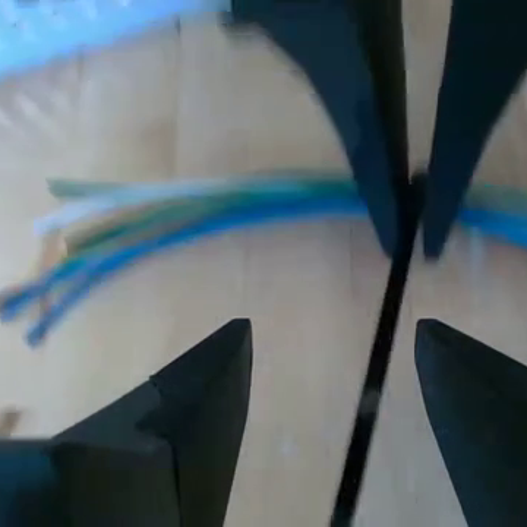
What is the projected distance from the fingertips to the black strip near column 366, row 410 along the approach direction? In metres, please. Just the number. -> 0.014
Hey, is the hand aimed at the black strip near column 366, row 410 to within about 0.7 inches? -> No.
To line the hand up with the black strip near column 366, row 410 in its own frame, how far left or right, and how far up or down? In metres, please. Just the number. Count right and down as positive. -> 0.010, 0.029
